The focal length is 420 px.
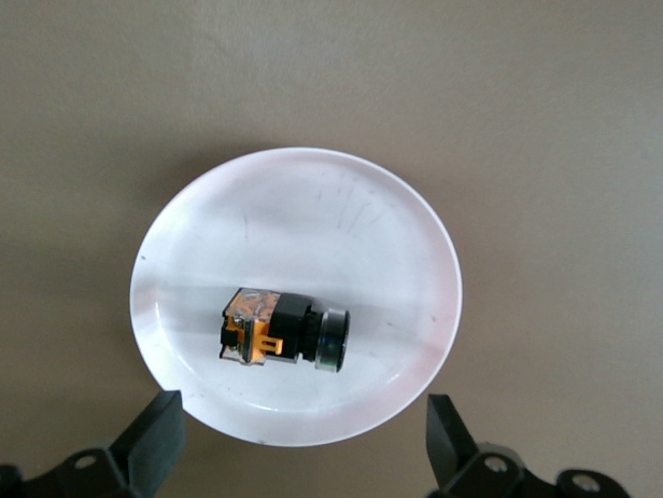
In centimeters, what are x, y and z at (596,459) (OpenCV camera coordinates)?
(20.7, 16.4, 31.8)

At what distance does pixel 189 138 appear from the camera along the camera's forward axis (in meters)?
0.220

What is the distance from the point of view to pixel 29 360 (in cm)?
25.1

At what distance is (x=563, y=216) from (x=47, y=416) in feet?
1.139

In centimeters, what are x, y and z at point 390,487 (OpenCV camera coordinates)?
(4.4, 17.9, 30.8)

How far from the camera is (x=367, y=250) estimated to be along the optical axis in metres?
0.246

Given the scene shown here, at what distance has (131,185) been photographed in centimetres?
22.5

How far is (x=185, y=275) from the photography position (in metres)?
0.239

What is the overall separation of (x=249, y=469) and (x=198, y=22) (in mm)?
280

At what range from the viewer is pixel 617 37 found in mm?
221

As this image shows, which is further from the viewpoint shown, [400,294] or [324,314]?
[400,294]

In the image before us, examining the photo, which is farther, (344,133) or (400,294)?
(400,294)

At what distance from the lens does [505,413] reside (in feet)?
0.970

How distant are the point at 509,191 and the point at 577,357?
135mm

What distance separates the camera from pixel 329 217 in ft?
0.779

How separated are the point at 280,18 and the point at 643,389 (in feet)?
1.142
